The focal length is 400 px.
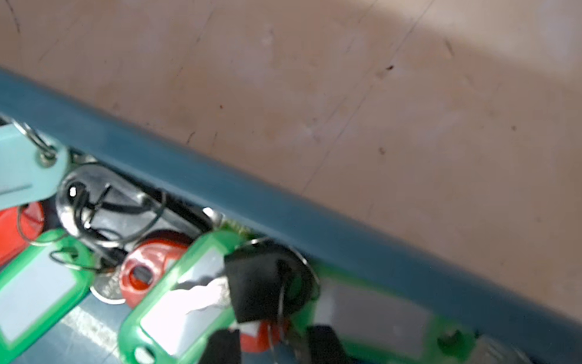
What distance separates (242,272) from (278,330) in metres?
0.018

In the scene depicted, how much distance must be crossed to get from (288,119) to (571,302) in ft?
0.300

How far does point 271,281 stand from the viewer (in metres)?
0.105

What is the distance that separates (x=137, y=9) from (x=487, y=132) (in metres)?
0.111

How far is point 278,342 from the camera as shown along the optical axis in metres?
0.114

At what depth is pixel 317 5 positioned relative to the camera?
4.55 inches

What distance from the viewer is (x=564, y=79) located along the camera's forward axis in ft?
0.376

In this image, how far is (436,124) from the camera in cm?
11.7

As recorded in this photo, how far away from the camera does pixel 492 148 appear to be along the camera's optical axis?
0.383ft

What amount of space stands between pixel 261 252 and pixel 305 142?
0.109 feet

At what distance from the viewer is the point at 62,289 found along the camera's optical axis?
11.7 centimetres

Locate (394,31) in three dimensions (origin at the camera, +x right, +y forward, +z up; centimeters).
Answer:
(3.0, 11.5, 4.2)

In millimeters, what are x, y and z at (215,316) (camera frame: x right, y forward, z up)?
(-21, 111, -33)

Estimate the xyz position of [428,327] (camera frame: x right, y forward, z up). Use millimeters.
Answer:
(37, 115, -36)

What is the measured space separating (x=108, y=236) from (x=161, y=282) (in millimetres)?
21

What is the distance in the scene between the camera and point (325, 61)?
0.117m

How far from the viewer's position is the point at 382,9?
4.53 inches

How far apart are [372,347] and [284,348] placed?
0.081 ft
